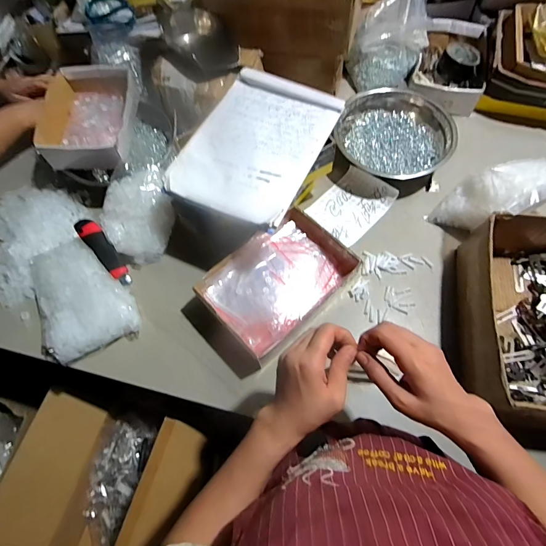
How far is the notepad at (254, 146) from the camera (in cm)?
60.4
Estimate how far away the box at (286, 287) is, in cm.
63.1
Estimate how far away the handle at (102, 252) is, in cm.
65.2
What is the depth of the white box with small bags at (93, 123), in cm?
73.5
